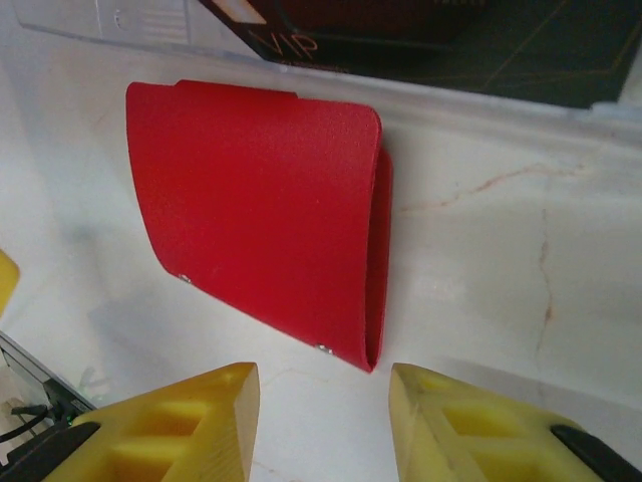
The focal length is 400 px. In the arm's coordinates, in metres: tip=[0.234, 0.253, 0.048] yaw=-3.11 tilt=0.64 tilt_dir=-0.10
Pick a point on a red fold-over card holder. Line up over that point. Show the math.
Red fold-over card holder: at (264, 186)
Where the gripper would land: (385, 323)
Error right in the image: about -0.037 m
Error up in the image: about 0.038 m
Image right, in the arm's axes = (cos(yaw), sin(yaw)) = (cos(-3.11), sin(-3.11)) = (-1.000, -0.032)
Image up, in the arm's axes = (-sin(yaw), cos(yaw)) = (0.032, -1.000)
Move = error right * image right + error up * image up = -0.037 * (-1.000, -0.032) + 0.038 * (0.032, -1.000) = (0.038, -0.037) m
Target = tip + move = (0.234, 0.253) + (0.038, -0.037) = (0.272, 0.216) m
Distance to move = sqrt(0.038^2 + (-0.037)^2) = 0.053 m
Lined up before moving (within 0.02 m)? 0.053 >= 0.02, so no
